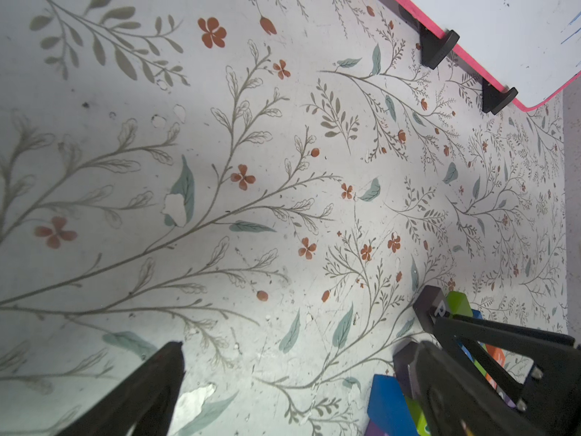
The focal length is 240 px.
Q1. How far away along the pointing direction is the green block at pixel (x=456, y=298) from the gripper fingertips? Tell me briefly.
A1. Estimated 0.13 m.

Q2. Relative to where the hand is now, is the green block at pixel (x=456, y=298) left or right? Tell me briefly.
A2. Confirmed: right.

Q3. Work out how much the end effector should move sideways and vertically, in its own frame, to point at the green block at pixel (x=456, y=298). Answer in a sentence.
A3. Move 0.15 m to the right and 0.10 m down.

